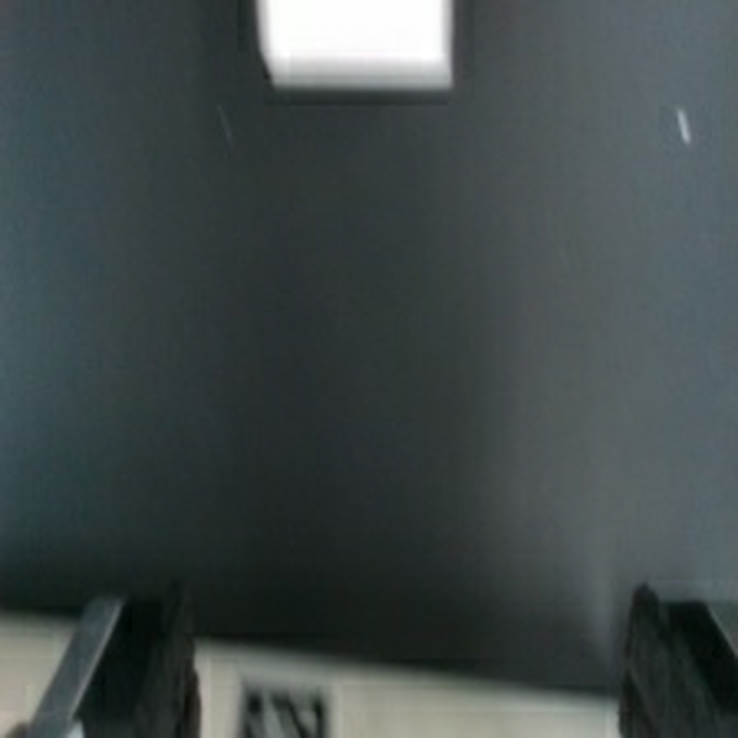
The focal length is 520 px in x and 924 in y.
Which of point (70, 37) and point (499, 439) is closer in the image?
point (70, 37)

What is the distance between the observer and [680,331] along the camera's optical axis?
0.14m

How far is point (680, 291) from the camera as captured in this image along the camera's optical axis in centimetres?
13.3

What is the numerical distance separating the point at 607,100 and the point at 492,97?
2.8 cm

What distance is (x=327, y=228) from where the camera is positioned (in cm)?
12.5

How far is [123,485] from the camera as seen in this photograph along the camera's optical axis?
0.429 feet

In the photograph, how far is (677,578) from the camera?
14.6 cm

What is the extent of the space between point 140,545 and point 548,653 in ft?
0.37

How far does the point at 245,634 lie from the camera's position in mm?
139

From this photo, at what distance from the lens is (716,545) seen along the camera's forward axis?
14.6 cm

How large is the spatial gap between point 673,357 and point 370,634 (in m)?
0.09

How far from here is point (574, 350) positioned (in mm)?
134

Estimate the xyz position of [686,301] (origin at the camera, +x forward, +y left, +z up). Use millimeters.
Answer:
(134, -80, 9)

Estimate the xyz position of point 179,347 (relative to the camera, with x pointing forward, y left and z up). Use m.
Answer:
(0.127, 0.047, 0.002)

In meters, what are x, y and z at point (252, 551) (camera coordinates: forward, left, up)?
(0.136, 0.032, -0.028)

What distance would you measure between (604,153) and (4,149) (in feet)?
0.46

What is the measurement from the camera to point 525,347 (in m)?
0.13

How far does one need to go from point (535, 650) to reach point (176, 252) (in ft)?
0.37
